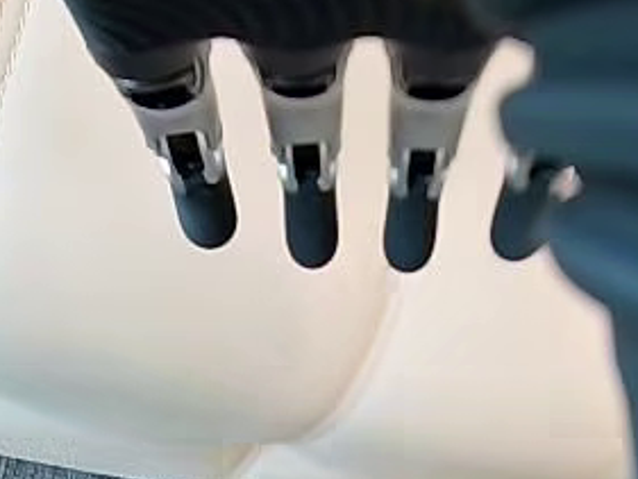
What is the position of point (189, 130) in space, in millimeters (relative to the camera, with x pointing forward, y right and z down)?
(151, -25, -20)

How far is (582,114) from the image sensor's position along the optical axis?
6.2 centimetres

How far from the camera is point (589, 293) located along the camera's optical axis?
0.220ft

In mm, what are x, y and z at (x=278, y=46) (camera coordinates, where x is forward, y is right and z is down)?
(101, -5, -24)

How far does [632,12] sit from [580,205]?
0.060 feet

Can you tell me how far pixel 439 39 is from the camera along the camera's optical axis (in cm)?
9.5

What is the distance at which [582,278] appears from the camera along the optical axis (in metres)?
0.067

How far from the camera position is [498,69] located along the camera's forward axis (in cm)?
35.6

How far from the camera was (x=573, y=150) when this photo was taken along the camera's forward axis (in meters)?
0.065

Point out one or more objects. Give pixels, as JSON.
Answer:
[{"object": "cream seat", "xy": [135, 307]}]

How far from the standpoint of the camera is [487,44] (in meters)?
0.099

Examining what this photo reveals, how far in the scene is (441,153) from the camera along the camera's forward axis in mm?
163
